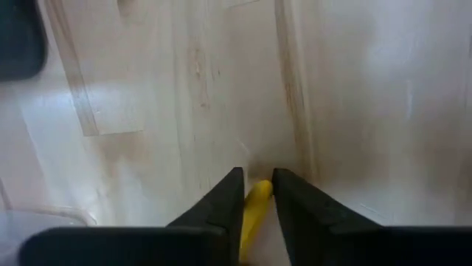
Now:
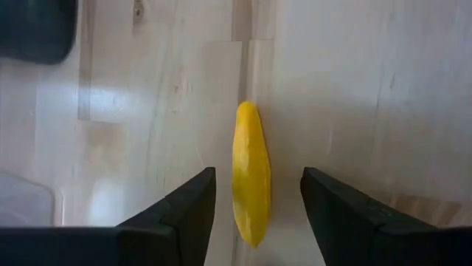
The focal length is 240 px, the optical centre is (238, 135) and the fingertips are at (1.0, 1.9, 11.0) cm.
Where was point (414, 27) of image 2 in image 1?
out of view
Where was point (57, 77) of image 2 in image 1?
[42, 91]
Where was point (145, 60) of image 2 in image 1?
[148, 48]
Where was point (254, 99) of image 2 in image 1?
[304, 71]
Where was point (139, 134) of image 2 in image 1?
[165, 138]
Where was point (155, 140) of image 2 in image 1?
[186, 141]
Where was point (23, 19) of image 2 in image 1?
out of view
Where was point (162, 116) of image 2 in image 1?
[189, 112]
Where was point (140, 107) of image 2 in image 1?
[158, 106]
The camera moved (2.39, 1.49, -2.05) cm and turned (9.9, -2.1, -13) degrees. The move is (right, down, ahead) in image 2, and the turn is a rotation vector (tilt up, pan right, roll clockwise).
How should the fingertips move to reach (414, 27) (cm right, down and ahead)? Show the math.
Same point in image 1: out of view, so can't triangulate
Estimated depth: about 9.0 cm
Right of the camera = (x - centre x) * depth / focal length = (414 - 238) * 9.0 / 240 = 6.6 cm
Down from the camera = (y - centre y) * depth / focal length = (27 - 135) * 9.0 / 240 = -4.0 cm
Offset = (right, down, depth) - fingertips = (6.6, -4.0, 9.0) - (1.0, 1.9, 11.0) = (5.6, -5.9, -2.0) cm
Is that point where the fingertips would close? no
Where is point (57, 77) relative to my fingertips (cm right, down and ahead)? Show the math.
Same point in image 1: (42, 91)
Lens distortion: small
Without the rotation = (42, 91) rotated by (-9.9, 2.1, 13) degrees = (71, 94)
Disparity in y = 94 - 77 = 17 px
Pixels from centre = 94 - 135 = -41 px
Depth = (focal length * move down - pixels from centre * move ahead) / disparity = (240 * 1.49 - (-41) * (-2.05)) / 17 = (357.6 - 84.05) / 17 = 273.55 / 17 = 16.1 cm
Right of the camera: about -12.3 cm
Down from the camera: about -3.9 cm
Offset = (right, down, depth) - fingertips = (-12.3, -3.9, 16.1) - (1.0, 1.9, 11.0) = (-13.3, -5.8, 5.1) cm
Is that point where the fingertips would close? no
